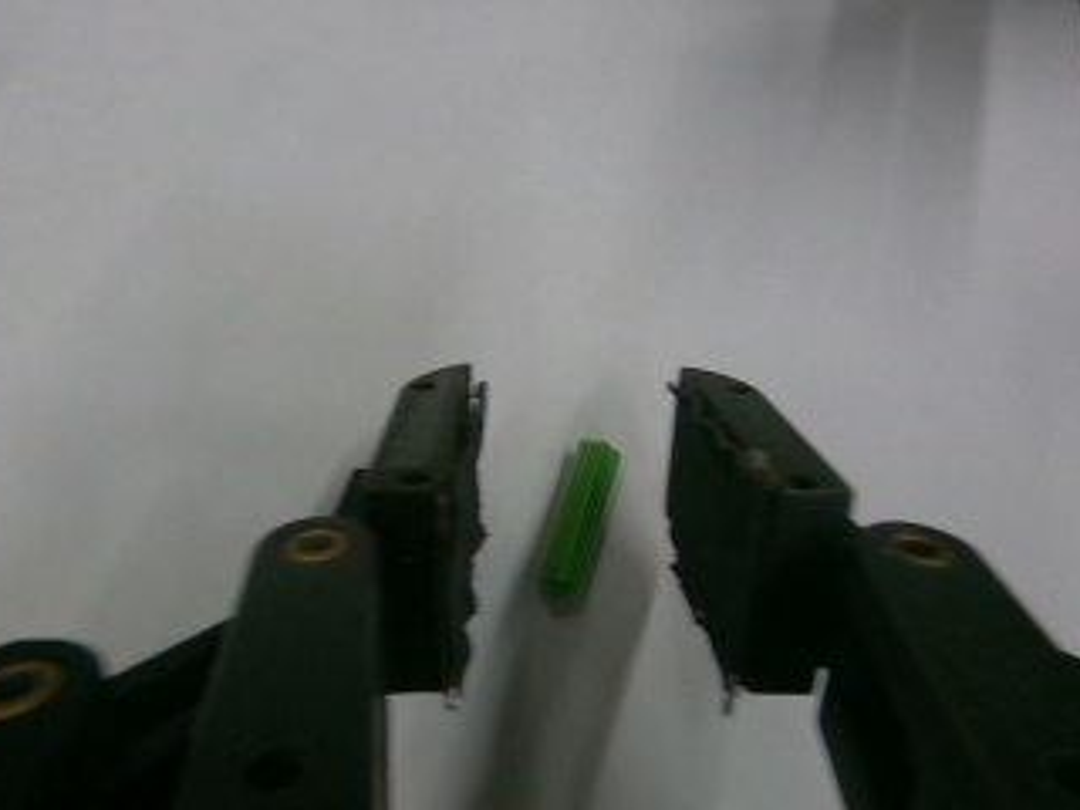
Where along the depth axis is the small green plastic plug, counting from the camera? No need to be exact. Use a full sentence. Looking through the camera, the small green plastic plug is about 112 mm away.
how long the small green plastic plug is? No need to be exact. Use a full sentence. The estimate for the length of the small green plastic plug is 26 mm.
